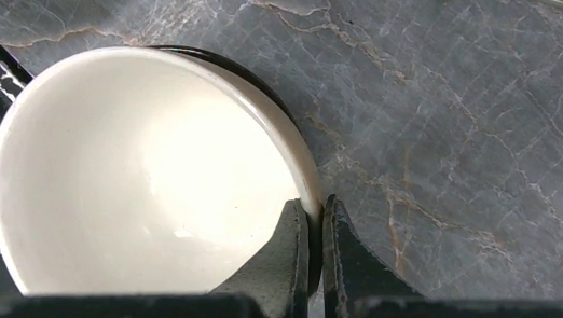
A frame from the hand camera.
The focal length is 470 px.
Judging by eye, the point at 230,169 is 7 inches from the camera.
Ranking the point at 282,105 and the point at 209,289 by depth, the farther comes out as the point at 282,105.
Between the point at 180,112 and the point at 77,312, the greater distance from the camera belongs to the point at 180,112.
